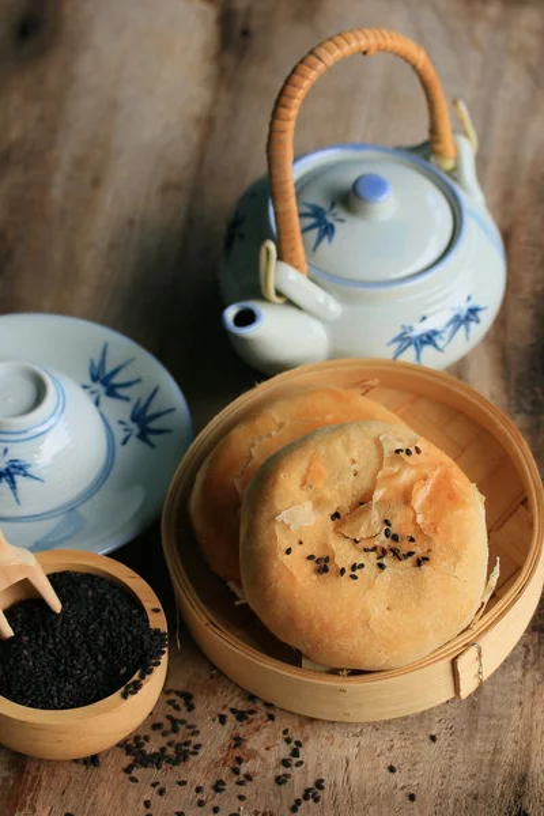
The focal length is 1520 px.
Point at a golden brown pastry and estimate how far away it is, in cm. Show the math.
Pixel: (363, 547)
Edge pixels: (246, 493), (480, 599)
Apparent size = sqrt((480 - 246)^2 + (599 - 493)^2) = 257 px
Physical size ≈ 10.9 cm
Distance from the camera = focal length * physical size / apparent size = 1520 * 10.9 / 257 = 64.5 cm
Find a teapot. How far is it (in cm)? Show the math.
Pixel: (363, 238)
Edge pixels: (317, 361), (423, 53)
Apparent size = sqrt((423 - 317)^2 + (361 - 53)^2) = 326 px
Physical size ≈ 15.8 cm
Distance from the camera = focal length * physical size / apparent size = 1520 * 15.8 / 326 = 73.7 cm
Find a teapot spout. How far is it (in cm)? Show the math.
Pixel: (275, 335)
Edge pixels: (223, 321), (328, 350)
Apparent size = sqrt((328 - 223)^2 + (350 - 321)^2) = 109 px
Physical size ≈ 5.3 cm
Distance from the camera = focal length * physical size / apparent size = 1520 * 5.3 / 109 = 73.9 cm
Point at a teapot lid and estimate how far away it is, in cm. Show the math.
Pixel: (373, 214)
Edge pixels: (298, 200), (454, 227)
Apparent size = sqrt((454 - 298)^2 + (227 - 200)^2) = 158 px
Physical size ≈ 7.7 cm
Distance from the camera = focal length * physical size / apparent size = 1520 * 7.7 / 158 = 74.1 cm
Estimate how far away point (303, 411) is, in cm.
70.4
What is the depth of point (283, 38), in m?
0.977
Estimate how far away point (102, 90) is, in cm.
95.0
